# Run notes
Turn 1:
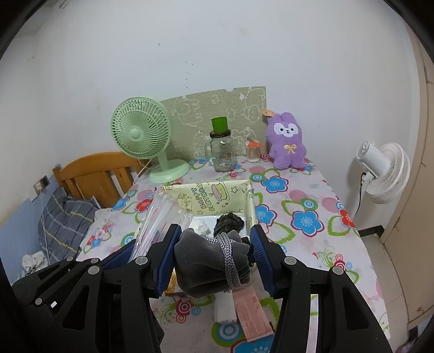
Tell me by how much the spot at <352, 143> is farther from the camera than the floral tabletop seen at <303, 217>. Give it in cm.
23.0 cm.
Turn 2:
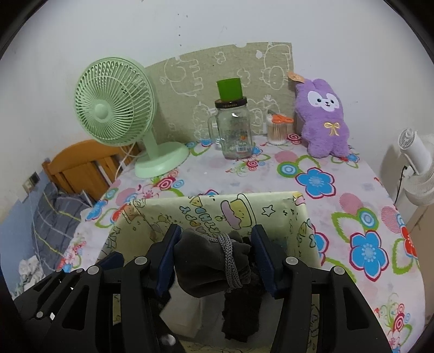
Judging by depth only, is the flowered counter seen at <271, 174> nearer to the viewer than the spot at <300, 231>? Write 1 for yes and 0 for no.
0
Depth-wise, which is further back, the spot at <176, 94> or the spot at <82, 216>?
The spot at <82, 216>.
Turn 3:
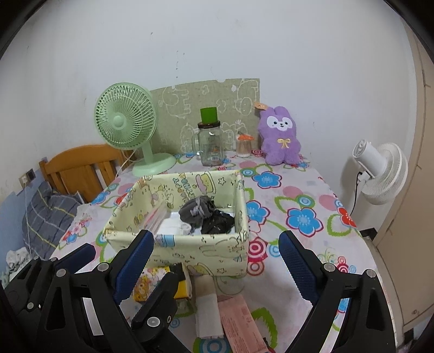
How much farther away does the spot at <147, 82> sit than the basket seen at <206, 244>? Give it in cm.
35.4 cm.
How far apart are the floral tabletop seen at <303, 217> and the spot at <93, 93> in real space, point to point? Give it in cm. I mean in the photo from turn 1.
102.6 cm.
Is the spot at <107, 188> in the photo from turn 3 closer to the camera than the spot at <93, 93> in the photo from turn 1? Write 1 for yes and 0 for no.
1
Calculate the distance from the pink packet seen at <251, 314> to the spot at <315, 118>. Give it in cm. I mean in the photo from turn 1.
70.2 cm.
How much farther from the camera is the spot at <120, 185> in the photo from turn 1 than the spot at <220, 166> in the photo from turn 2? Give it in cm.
45.5 cm.
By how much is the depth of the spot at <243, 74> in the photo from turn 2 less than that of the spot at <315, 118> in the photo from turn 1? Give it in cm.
18.6 cm.
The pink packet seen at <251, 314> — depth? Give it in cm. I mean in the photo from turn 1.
19.0 cm.
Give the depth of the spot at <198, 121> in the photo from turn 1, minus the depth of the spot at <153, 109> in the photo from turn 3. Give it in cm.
23.5 cm.
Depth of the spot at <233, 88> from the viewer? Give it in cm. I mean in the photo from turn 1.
56.0 cm.
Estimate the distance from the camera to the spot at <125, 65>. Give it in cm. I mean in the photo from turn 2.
21.7 cm.
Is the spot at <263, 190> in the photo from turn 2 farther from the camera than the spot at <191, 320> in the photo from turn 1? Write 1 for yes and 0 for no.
1
